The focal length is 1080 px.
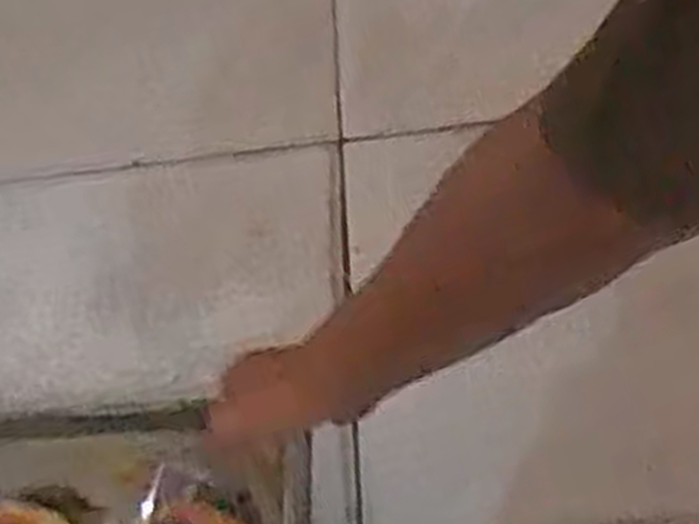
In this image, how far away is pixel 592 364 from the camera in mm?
836

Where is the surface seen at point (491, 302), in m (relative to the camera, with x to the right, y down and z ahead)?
(0.069, 0.019, 0.517)

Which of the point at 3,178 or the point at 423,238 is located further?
the point at 3,178

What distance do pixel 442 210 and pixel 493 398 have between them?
35.2 centimetres

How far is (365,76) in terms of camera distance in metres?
1.09

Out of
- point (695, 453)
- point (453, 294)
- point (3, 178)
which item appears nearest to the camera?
point (453, 294)

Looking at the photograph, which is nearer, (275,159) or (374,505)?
(374,505)

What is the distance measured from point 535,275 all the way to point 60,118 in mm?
653

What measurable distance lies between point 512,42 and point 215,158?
1.091 ft

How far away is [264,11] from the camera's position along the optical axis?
3.567 feet

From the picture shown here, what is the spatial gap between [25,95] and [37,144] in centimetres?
4.4

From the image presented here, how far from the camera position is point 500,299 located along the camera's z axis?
0.52m

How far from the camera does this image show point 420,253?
1.730 feet

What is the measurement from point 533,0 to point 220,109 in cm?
33.6

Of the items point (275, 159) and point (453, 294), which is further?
point (275, 159)

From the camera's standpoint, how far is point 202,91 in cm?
105.8

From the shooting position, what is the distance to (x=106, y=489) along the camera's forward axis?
0.81 meters

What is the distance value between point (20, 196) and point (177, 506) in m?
0.35

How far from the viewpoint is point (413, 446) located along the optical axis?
827 mm

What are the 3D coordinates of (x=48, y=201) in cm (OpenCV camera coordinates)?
(-26.2, -5.2, 99.5)

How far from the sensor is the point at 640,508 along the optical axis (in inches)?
31.35

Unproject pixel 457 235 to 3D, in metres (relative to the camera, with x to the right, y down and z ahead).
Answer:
(0.052, -0.013, 0.516)

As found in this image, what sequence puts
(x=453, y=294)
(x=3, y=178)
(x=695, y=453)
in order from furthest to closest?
(x=3, y=178), (x=695, y=453), (x=453, y=294)
